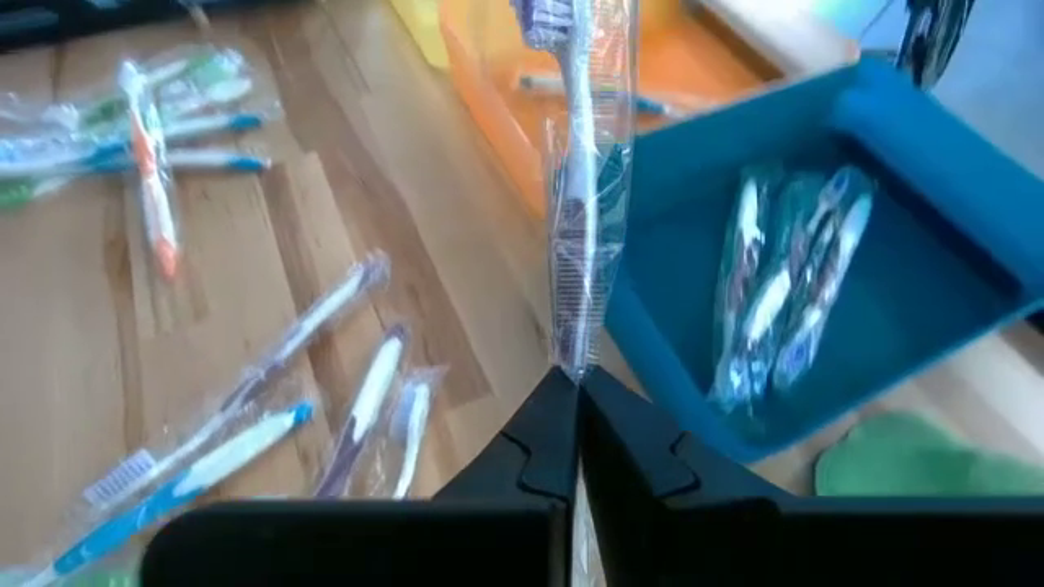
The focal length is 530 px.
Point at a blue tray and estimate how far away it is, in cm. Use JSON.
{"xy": [943, 279], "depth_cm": 32.6}
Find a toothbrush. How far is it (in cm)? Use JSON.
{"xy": [230, 457], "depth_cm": 25.7}
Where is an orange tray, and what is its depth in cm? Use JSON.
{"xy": [702, 67], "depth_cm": 44.7}
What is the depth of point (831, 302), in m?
0.307
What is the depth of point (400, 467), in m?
0.261
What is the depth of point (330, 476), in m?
0.258
